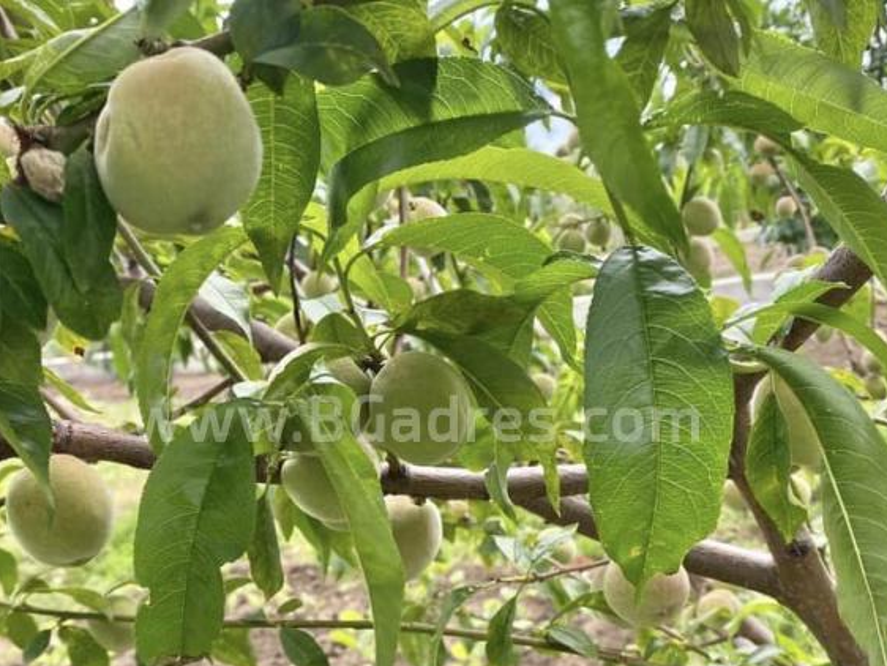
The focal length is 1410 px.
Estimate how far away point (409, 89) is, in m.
0.362
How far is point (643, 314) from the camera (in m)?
0.353
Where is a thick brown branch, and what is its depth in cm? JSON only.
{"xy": [401, 478], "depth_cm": 50.4}
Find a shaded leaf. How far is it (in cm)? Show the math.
Location: (655, 412)
Edges: (649, 251), (658, 570)
Size in the image = sqrt((658 - 649)**2 + (570 - 251)**2) = 319 px
True size ~ 8.0 cm
Distance from the camera = focal length * true size / size in the image = 1410 * 8.0 / 319 = 35.4 cm
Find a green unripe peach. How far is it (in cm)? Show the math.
Location: (177, 144)
Edges: (177, 49), (179, 232)
Size in the image = sqrt((179 - 177)**2 + (232 - 49)**2) = 183 px
True size ~ 4.4 cm
Distance from the camera = focal length * true size / size in the image = 1410 * 4.4 / 183 = 33.9 cm
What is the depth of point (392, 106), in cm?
37.4
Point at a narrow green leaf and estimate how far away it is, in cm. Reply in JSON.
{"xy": [859, 510], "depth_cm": 38.1}
